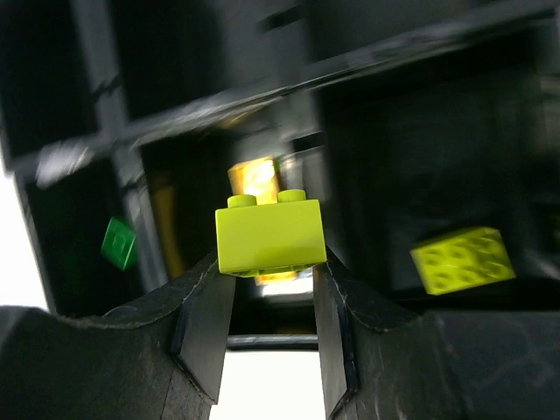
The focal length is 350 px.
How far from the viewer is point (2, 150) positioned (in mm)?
260

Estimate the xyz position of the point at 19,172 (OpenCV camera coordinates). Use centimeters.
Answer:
(-20.4, -2.7, 25.9)

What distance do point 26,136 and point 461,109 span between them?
0.33 meters

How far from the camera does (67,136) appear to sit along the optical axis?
0.994 ft

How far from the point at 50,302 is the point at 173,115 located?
195 mm

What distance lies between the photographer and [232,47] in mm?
263

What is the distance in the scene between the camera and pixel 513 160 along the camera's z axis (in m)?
0.21

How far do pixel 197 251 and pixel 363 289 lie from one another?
18.9 cm

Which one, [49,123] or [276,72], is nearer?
[276,72]

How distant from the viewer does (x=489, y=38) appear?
0.14m

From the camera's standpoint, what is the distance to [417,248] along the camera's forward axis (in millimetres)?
227

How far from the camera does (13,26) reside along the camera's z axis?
27.6cm

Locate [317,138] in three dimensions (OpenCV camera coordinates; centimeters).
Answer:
(1.6, -3.6, 17.9)

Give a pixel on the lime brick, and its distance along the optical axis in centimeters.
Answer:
(269, 236), 10.3 centimeters

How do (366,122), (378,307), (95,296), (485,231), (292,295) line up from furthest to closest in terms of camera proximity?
(95,296), (292,295), (366,122), (485,231), (378,307)

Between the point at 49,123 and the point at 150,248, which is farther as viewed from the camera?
the point at 49,123

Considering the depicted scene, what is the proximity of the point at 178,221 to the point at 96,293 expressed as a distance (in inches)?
5.23

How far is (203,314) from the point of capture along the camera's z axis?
0.302 ft
